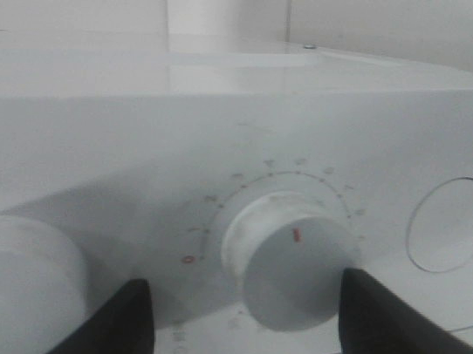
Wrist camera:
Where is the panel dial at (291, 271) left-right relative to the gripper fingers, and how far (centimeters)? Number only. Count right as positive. 1.5
